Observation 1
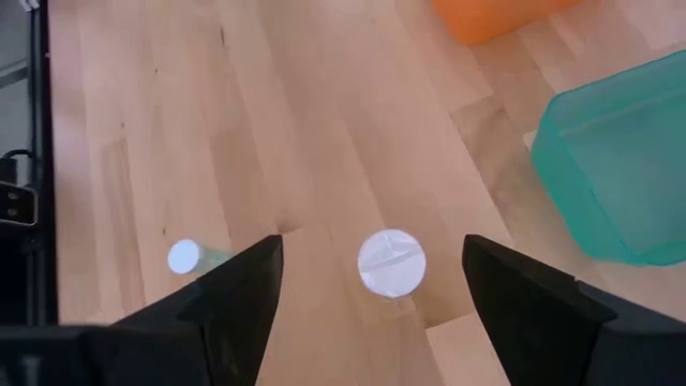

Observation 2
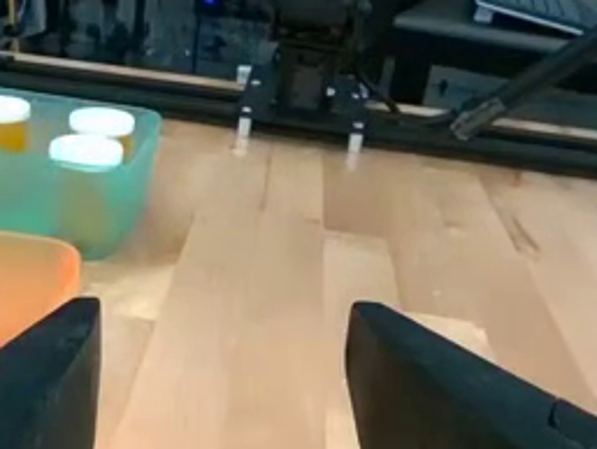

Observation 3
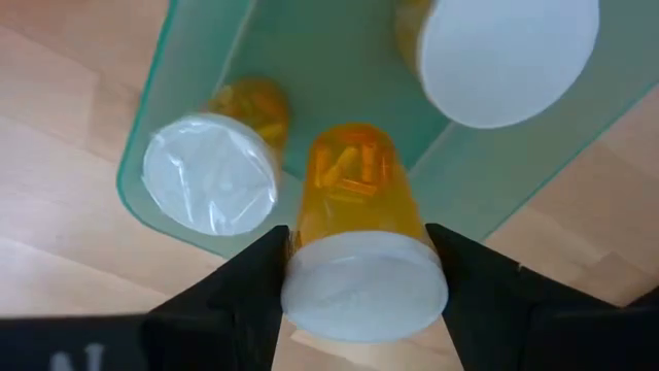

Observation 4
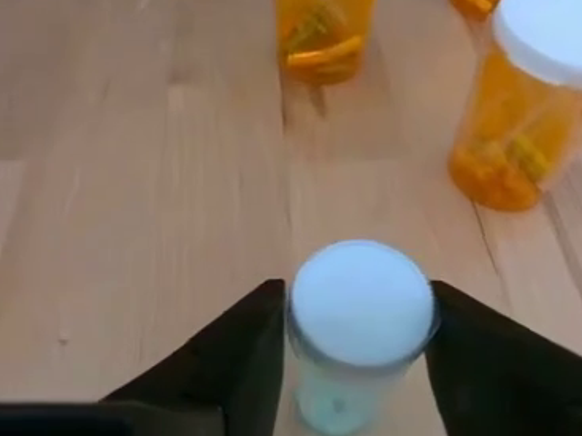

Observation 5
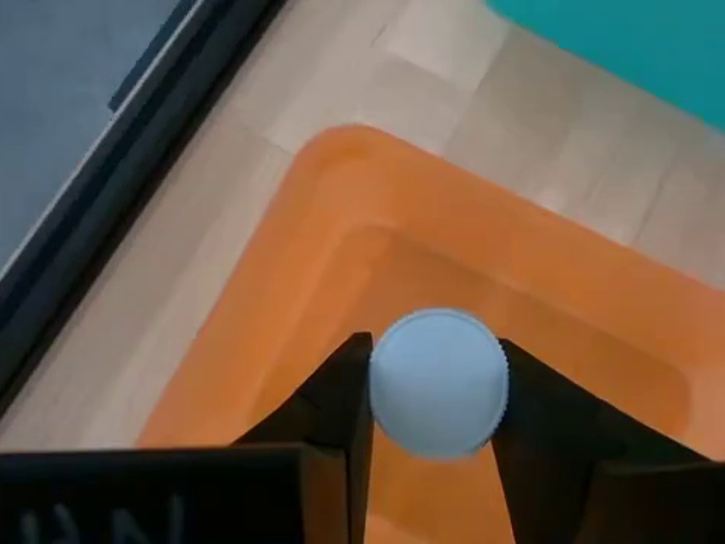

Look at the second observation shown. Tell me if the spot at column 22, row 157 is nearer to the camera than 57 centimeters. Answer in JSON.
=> {"result": true}
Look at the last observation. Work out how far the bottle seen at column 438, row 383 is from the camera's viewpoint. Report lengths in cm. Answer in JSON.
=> {"result_cm": 8.5}
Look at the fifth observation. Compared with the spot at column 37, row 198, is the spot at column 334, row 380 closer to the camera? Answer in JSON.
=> {"result": true}
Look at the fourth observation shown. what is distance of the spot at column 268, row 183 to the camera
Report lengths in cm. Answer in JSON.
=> {"result_cm": 18.8}
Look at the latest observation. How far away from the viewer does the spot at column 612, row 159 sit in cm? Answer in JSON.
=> {"result_cm": 20.9}
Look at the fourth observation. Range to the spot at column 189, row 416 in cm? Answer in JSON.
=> {"result_cm": 5.3}
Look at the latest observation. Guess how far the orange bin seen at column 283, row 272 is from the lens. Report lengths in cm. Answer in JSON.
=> {"result_cm": 20.2}
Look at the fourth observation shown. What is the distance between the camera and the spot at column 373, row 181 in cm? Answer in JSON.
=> {"result_cm": 19.1}
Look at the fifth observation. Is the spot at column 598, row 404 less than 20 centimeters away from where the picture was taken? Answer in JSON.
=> {"result": true}
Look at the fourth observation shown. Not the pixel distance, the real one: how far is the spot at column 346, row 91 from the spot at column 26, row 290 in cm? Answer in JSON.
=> {"result_cm": 14.4}
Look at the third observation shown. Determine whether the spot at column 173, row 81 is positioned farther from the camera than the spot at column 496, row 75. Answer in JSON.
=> {"result": true}
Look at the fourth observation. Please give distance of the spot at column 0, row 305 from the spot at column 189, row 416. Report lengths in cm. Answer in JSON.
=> {"result_cm": 12.8}
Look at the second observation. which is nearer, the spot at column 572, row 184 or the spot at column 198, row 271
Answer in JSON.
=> {"result": "spot at column 198, row 271"}
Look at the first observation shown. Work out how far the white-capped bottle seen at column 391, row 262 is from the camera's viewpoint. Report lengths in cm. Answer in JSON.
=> {"result_cm": 23.4}
